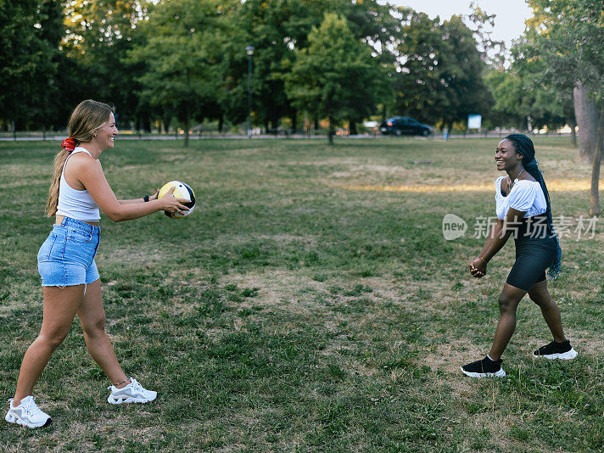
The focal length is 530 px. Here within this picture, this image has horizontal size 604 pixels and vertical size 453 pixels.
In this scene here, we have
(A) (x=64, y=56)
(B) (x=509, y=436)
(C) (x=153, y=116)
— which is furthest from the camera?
(C) (x=153, y=116)

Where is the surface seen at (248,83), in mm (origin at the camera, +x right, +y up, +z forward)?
(-4449, 11993, 44292)

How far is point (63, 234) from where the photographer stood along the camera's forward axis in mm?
3410

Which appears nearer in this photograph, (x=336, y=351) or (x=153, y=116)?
(x=336, y=351)

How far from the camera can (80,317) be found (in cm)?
374

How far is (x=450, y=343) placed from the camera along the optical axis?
208 inches

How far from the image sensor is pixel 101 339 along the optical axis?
3837 mm

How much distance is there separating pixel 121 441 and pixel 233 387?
1024 millimetres

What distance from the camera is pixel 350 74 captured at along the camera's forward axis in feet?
111

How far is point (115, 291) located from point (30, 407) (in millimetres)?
3160

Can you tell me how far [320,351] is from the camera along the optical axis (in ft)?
16.5

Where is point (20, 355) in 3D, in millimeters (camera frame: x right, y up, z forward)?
(-2523, -1153, 4694)

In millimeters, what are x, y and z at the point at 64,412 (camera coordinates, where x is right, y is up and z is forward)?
(-1721, -1347, 3791)

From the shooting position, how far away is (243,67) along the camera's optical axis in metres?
46.6

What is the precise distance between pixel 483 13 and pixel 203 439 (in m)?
68.5

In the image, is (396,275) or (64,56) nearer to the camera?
(396,275)

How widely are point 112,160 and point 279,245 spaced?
55.3ft

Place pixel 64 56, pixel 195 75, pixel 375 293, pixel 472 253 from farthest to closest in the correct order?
pixel 64 56
pixel 195 75
pixel 472 253
pixel 375 293

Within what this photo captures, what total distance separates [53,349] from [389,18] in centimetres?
5258

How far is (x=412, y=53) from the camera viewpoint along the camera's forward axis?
2308 inches

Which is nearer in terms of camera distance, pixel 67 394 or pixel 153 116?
pixel 67 394

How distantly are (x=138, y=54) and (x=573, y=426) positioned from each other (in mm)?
36606

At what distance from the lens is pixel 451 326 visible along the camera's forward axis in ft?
18.8
